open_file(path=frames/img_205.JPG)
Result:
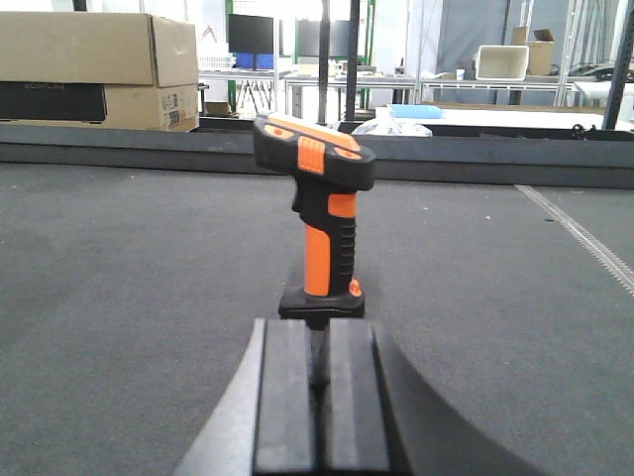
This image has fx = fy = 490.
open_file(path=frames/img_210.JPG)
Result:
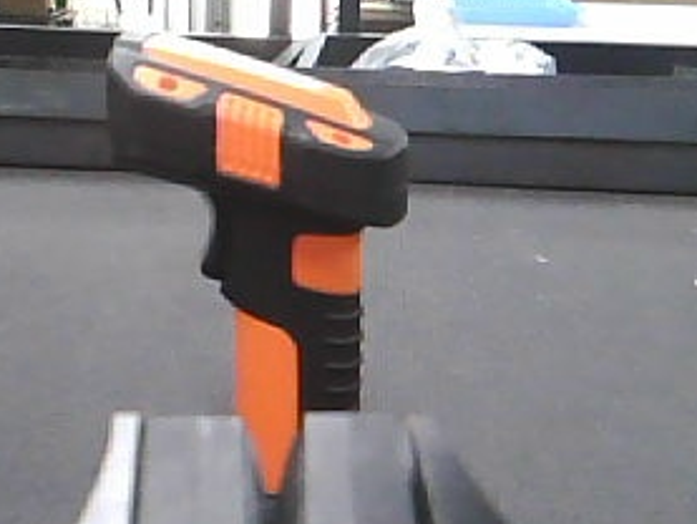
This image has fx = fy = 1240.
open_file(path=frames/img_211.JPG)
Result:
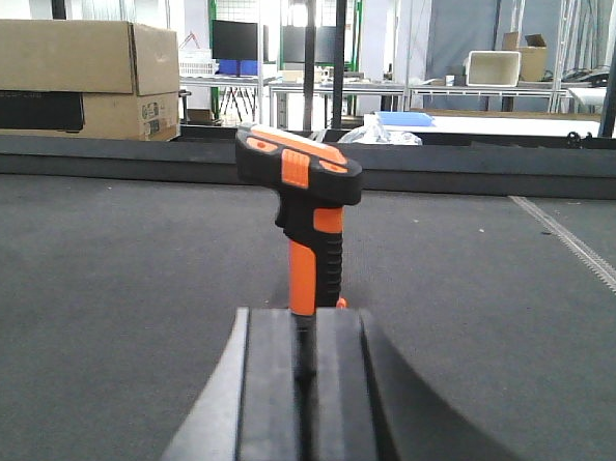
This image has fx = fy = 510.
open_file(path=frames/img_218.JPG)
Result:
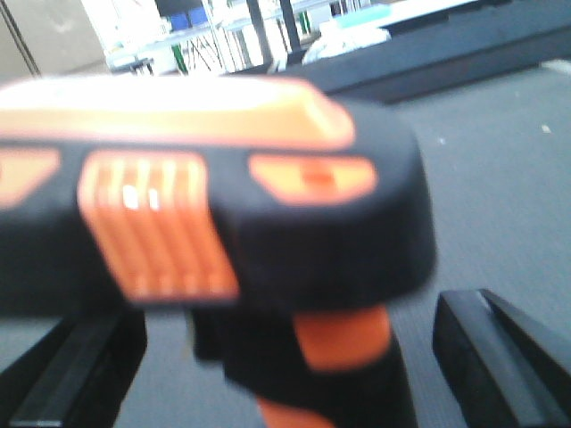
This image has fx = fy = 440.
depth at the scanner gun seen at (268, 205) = 8.1 cm.
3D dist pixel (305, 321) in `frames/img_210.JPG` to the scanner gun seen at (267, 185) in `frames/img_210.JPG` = 5.4 cm.
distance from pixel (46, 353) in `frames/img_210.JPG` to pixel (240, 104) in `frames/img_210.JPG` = 28.9 cm.
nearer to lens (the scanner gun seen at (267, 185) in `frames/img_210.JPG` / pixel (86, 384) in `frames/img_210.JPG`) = The scanner gun seen at (267, 185) in `frames/img_210.JPG`.
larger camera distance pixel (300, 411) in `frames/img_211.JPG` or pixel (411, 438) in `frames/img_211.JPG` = Pixel (300, 411) in `frames/img_211.JPG`.
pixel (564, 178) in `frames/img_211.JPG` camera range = 91.9 cm.
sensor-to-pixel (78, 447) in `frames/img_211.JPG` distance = 33.6 cm.
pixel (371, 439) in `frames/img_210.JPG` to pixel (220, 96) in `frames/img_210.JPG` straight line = 29.3 cm.
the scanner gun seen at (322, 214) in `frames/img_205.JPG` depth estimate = 41.4 cm.
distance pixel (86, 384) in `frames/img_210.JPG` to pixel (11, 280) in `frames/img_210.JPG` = 16.0 cm.
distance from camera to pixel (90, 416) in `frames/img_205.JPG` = 33.7 cm.
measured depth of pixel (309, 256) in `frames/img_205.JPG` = 43.6 cm.
